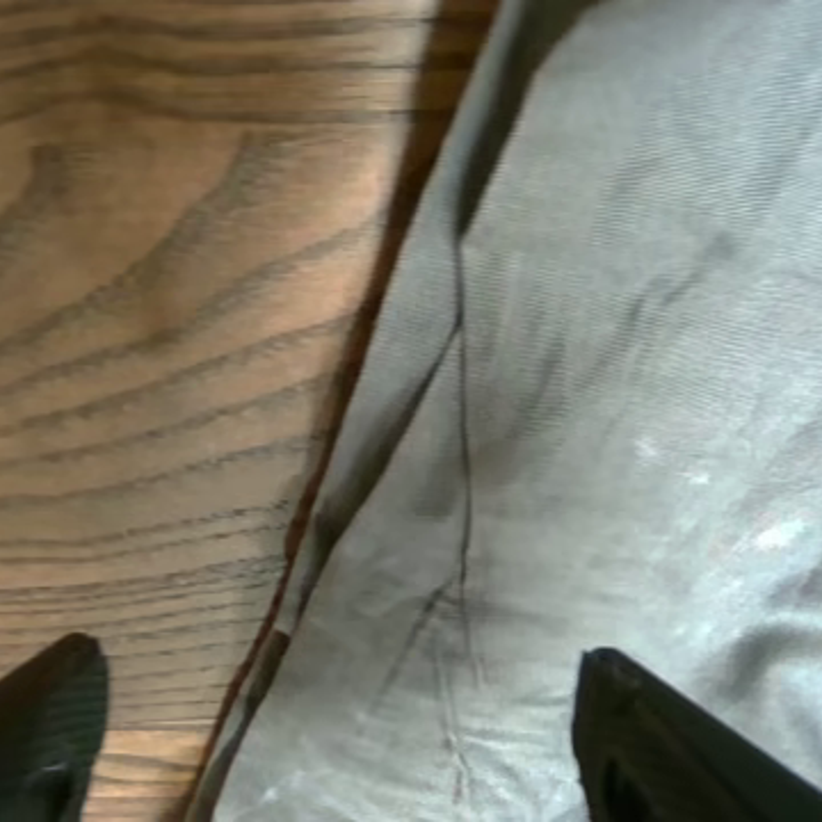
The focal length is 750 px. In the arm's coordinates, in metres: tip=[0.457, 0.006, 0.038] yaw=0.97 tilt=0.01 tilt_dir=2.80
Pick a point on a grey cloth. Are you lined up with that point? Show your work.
Grey cloth: at (704, 457)
Going straight down, the gripper lands at: (341, 495)
Error right in the image ≈ 0.065 m
Error up in the image ≈ 0.008 m
Image right, in the arm's axes = (cos(yaw), sin(yaw)) = (cos(0.97), sin(0.97)) = (0.565, 0.825)
Image up, in the arm's axes = (-sin(yaw), cos(yaw)) = (-0.825, 0.565)
Move = error right · image right + error up · image up = 0.065 · (0.565, 0.825) + 0.008 · (-0.825, 0.565) = (0.030, 0.058) m
New position = tip + move = (0.457, 0.006) + (0.030, 0.058) = (0.487, 0.064) m
Distance to move = √(0.030² + 0.058²) = 0.065 m
Lined up (within 0.02 m)? 0.065 ≥ 0.02, so no
